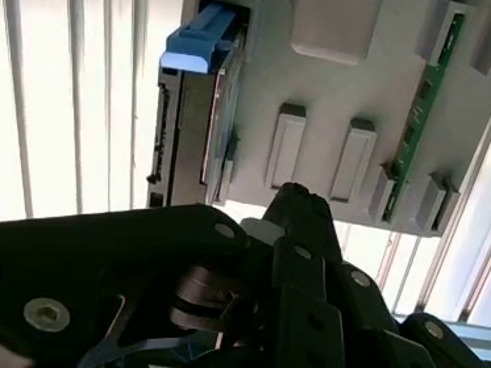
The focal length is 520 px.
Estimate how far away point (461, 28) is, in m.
0.295
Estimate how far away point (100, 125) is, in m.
0.359
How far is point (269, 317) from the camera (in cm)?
9.6
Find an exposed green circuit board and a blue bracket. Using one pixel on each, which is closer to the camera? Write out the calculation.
Exposed green circuit board: at (435, 72), depth ≈ 30.9 cm
Blue bracket: at (194, 45), depth ≈ 18.3 cm
Depths: 18.3 < 30.9
Answer: blue bracket
